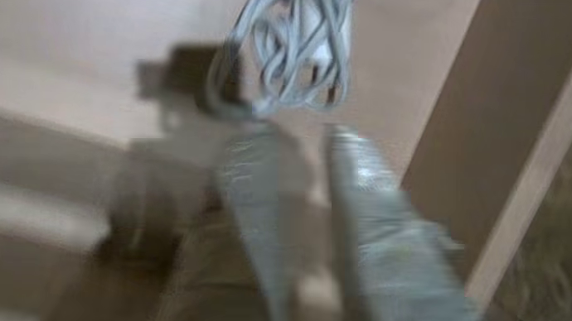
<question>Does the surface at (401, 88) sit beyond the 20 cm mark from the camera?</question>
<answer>yes</answer>
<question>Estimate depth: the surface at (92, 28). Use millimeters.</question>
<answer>337 mm</answer>
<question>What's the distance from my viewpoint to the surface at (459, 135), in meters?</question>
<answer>0.35 m</answer>
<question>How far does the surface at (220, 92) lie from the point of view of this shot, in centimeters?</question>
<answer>36 cm</answer>
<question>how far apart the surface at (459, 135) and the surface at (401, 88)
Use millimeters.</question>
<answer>58 mm</answer>
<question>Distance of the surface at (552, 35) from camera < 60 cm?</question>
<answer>yes</answer>
